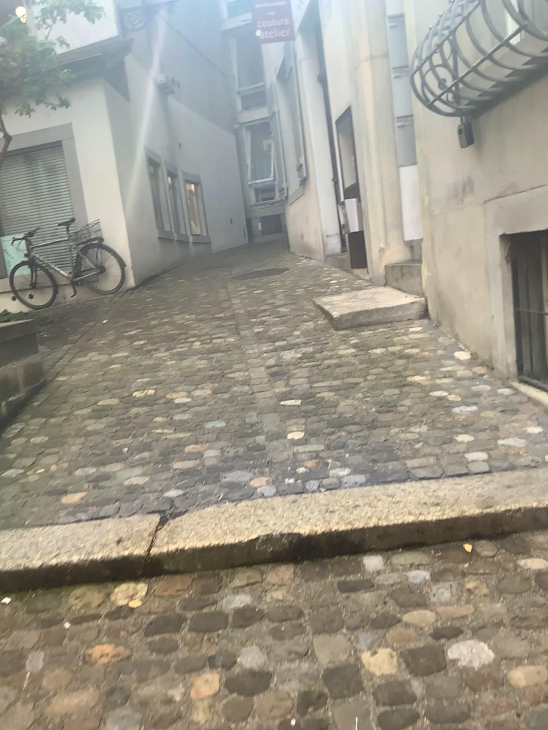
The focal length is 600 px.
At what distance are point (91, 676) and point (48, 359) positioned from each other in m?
3.04

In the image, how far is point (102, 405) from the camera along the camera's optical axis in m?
3.37

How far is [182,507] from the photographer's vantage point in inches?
89.2

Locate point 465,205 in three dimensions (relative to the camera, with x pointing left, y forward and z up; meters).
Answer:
(-1.04, 3.28, 0.82)

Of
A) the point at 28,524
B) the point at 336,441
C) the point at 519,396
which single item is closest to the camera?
the point at 28,524

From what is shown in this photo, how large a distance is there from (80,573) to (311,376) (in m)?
1.76

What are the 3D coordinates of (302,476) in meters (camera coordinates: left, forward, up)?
(-0.12, 2.40, -0.47)

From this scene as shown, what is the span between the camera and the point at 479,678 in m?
1.50

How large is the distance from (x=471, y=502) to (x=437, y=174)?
2236mm

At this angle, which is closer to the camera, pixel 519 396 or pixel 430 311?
pixel 519 396

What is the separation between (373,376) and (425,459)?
3.13 feet

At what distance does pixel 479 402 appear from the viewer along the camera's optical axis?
2850 mm

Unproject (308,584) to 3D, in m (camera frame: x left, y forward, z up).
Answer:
(-0.11, 1.87, -0.70)

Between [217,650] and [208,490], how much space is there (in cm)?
76

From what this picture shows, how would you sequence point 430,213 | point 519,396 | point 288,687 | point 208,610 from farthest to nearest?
1. point 430,213
2. point 519,396
3. point 208,610
4. point 288,687

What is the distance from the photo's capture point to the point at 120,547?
2059 millimetres

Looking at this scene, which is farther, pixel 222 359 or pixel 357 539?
pixel 222 359

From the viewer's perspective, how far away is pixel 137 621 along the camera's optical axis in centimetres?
181

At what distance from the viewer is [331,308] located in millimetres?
4535

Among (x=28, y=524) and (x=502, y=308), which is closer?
(x=28, y=524)

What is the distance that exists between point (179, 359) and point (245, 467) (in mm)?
1607

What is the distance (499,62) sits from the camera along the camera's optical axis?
253 cm

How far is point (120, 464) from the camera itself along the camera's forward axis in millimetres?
2674
